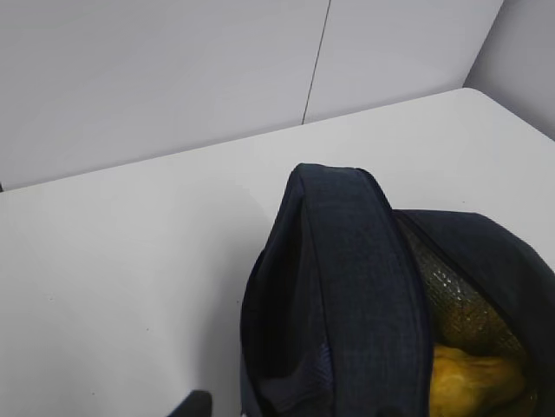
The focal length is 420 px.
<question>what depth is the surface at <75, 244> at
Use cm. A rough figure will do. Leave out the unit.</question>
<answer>41</answer>
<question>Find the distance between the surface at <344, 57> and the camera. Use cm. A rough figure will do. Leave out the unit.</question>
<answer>58</answer>
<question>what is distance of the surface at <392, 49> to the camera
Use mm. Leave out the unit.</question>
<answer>609</answer>
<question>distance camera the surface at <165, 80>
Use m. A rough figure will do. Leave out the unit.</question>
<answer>0.46</answer>
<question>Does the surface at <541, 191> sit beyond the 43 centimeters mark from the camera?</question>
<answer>yes</answer>
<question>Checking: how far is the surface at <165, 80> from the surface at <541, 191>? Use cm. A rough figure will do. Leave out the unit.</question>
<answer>49</answer>
